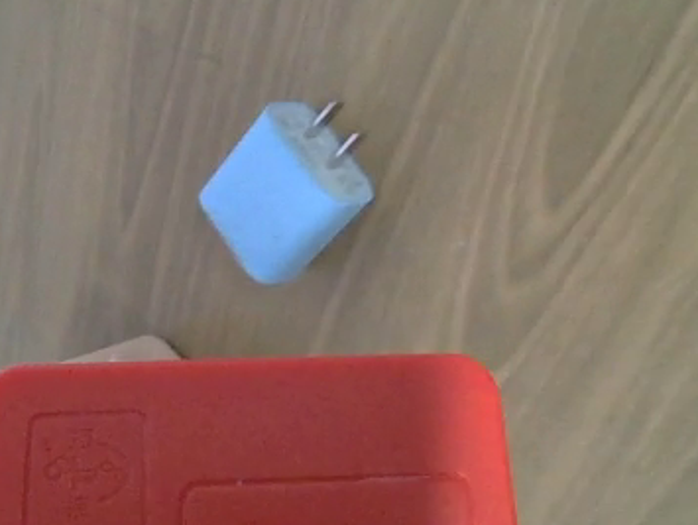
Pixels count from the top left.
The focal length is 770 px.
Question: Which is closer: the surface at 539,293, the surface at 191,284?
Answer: the surface at 539,293

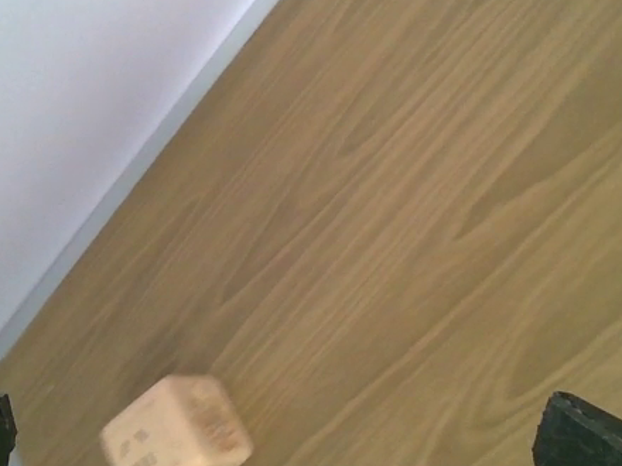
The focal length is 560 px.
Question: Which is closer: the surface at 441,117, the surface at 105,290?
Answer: the surface at 441,117

